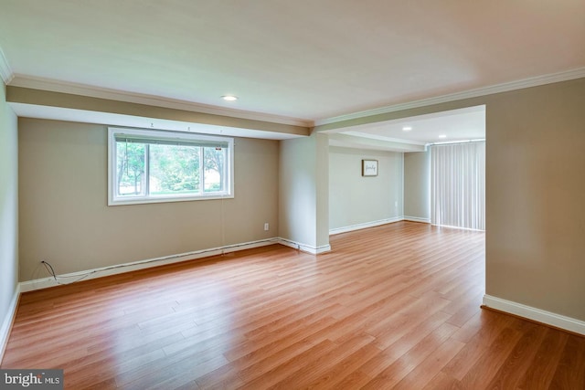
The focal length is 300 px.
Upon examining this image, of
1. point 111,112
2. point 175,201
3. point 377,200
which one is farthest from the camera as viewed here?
point 377,200

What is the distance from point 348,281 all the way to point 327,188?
1.86 metres

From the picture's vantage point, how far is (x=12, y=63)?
2.37 meters

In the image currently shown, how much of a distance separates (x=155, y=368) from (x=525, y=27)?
329 centimetres

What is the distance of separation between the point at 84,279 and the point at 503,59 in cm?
509

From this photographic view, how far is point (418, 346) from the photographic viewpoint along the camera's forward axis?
236cm

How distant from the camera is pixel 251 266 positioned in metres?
4.47

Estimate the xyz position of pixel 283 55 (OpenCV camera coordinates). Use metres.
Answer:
(-0.07, -1.06, 2.23)

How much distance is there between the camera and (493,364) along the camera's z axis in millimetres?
2127

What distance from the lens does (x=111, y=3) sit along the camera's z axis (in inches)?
61.2

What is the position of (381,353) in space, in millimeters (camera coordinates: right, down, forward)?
(682, 1218, 2264)

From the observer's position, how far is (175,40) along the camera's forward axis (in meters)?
1.98

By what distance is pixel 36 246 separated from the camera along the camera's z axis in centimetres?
354

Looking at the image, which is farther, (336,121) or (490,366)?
(336,121)

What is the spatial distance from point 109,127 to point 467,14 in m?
4.15

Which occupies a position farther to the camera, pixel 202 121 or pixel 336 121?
pixel 336 121

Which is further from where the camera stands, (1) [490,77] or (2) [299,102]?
(2) [299,102]

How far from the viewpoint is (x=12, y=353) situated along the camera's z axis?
2256 millimetres

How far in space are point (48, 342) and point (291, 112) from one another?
11.8 feet

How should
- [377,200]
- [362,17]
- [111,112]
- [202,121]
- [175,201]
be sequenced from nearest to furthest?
1. [362,17]
2. [111,112]
3. [202,121]
4. [175,201]
5. [377,200]

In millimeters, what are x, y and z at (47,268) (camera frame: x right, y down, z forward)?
(-2999, 905, 3613)

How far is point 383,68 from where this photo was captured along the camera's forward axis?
2.49 meters

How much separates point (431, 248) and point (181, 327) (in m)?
4.53
